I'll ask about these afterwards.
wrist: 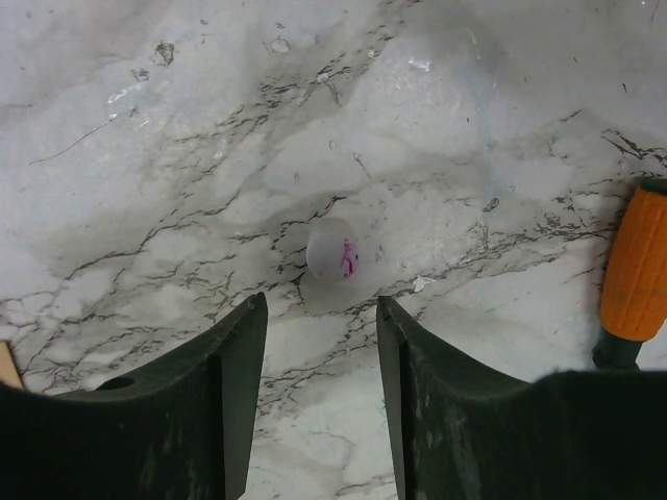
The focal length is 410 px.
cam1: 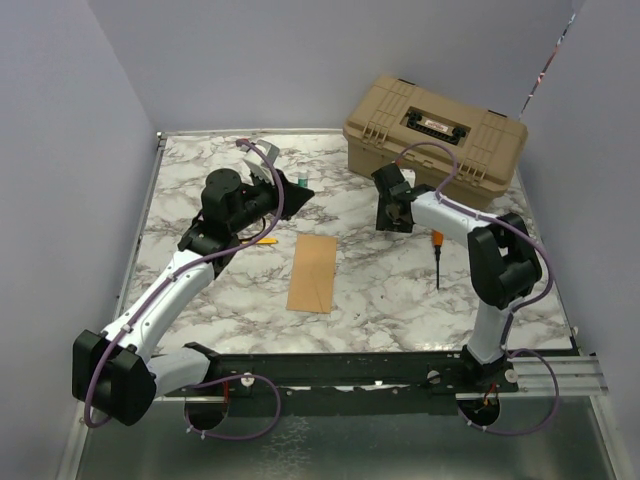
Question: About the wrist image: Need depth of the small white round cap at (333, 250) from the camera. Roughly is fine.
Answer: 6 in

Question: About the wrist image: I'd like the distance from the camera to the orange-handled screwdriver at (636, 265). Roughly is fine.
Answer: 6 in

